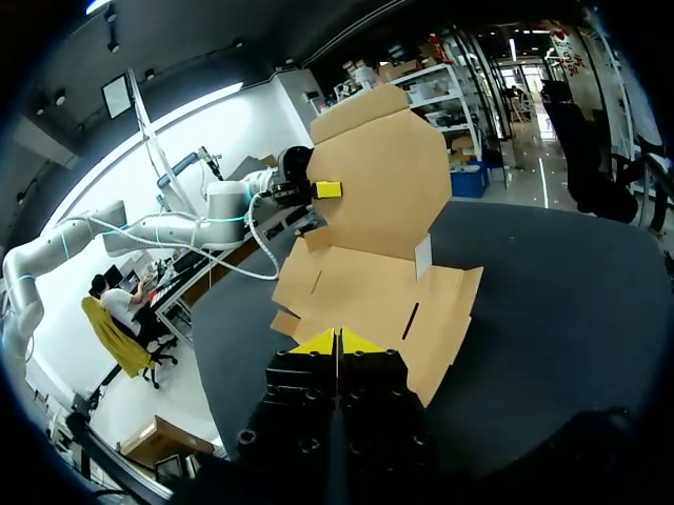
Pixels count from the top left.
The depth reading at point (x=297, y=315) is 35.2 cm.
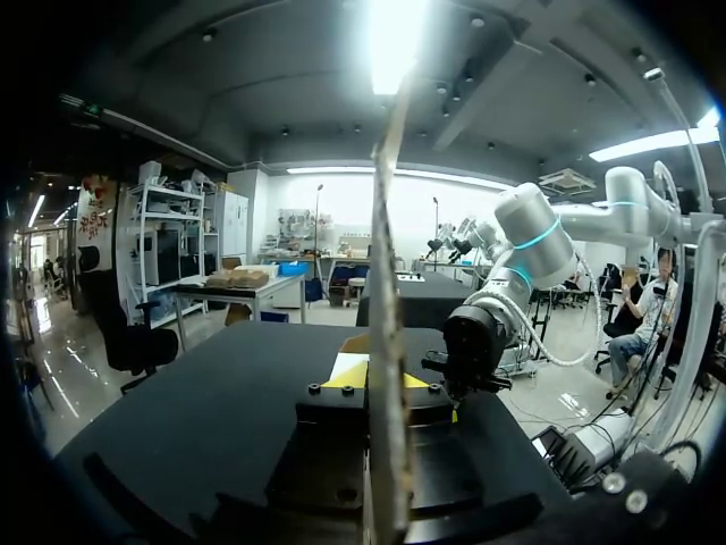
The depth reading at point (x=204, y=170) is 326.5 cm.
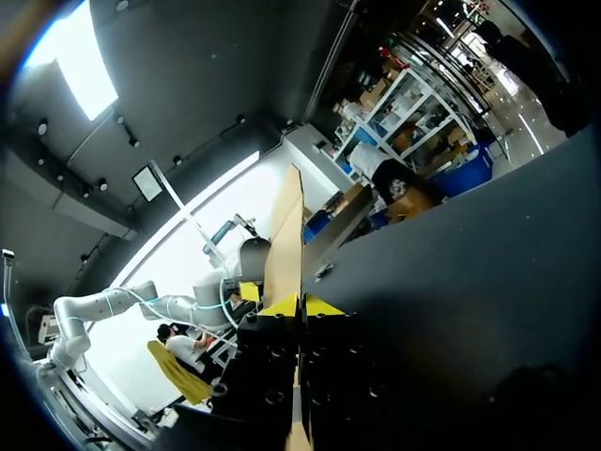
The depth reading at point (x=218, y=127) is 312.8 cm.
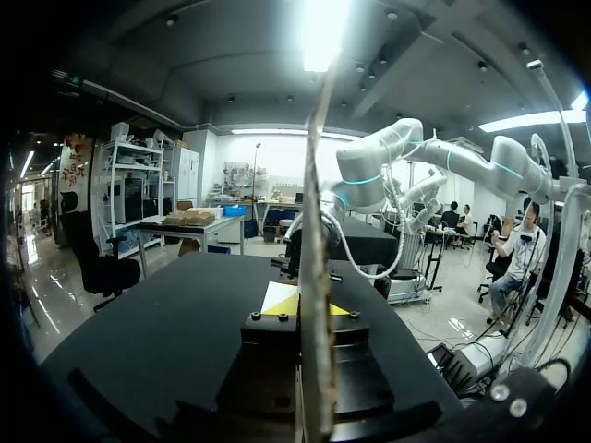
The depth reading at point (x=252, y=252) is 311.9 cm.
